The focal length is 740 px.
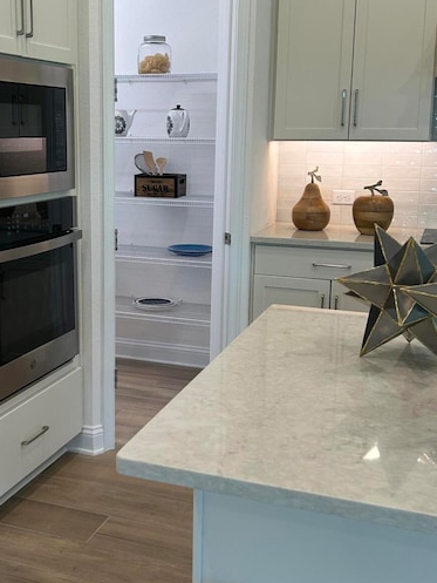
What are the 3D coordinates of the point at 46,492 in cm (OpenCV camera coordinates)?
(-68, 79, 293)

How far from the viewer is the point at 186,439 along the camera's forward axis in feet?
3.94

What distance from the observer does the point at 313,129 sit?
3686 millimetres

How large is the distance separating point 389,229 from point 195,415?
106 inches

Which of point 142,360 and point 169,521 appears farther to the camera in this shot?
point 142,360

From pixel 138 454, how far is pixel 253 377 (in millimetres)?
445

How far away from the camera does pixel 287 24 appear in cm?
362

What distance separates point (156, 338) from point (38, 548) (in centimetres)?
223

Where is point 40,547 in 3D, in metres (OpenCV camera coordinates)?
(-0.61, 0.88, 2.55)

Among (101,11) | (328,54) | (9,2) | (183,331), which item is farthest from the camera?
(183,331)

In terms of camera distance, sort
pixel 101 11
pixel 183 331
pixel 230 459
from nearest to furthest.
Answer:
pixel 230 459 → pixel 101 11 → pixel 183 331

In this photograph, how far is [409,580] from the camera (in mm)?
1200

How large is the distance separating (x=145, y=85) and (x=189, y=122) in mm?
385

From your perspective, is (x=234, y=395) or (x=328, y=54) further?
(x=328, y=54)

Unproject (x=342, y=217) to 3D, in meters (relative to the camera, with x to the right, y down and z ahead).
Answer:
(0.66, -0.40, 4.02)

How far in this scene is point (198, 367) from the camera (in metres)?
4.58

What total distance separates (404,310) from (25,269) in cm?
159

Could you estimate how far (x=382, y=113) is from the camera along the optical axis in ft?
11.7

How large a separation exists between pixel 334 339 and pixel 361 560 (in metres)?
0.68

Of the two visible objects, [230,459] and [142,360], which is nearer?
[230,459]

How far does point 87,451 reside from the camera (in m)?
3.28

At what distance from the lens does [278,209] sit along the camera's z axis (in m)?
4.12

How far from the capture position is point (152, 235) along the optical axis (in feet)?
15.5
